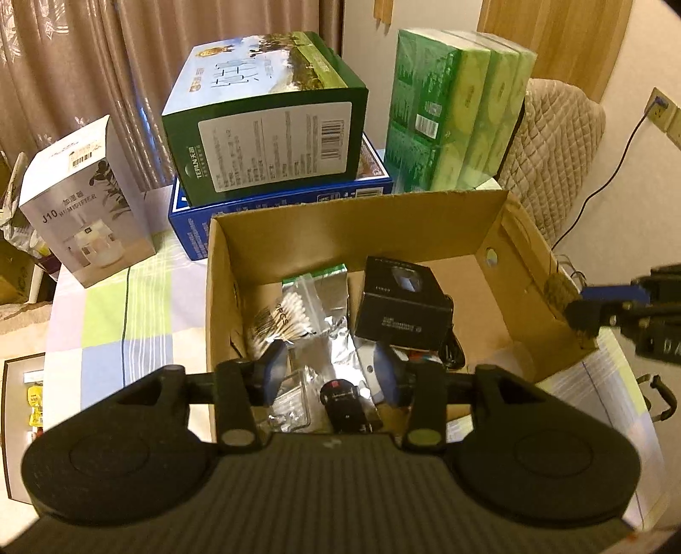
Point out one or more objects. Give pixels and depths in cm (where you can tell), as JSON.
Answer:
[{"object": "white humidifier box", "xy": [81, 200], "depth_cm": 27.8}, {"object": "blue box", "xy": [281, 200]}, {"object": "open cardboard box", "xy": [353, 204], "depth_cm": 30.3}, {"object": "green carton", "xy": [268, 128], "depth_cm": 28.3}, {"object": "black carton", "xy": [402, 307], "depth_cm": 25.8}]

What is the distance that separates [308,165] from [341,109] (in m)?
0.075

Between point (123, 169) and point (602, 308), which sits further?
point (123, 169)

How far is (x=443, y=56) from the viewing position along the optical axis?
274mm

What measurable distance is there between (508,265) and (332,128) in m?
0.261

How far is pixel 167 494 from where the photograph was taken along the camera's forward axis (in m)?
0.040

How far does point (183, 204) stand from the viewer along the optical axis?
344mm

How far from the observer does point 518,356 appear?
1.064 feet

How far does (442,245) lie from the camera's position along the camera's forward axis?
392 mm

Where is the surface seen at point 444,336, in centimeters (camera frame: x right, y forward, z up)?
(9.7, 25.8, -5.7)

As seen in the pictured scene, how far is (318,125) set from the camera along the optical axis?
295 mm

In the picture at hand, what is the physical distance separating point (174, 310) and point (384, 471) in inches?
14.78

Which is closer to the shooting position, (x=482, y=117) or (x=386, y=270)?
(x=386, y=270)

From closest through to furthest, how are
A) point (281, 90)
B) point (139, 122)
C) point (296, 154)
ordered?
point (281, 90)
point (296, 154)
point (139, 122)

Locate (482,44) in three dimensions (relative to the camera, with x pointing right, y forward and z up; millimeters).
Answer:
(192, 296, 287)

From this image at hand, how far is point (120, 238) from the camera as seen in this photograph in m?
0.351

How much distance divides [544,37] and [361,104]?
50.5 cm

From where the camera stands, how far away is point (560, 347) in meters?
0.264
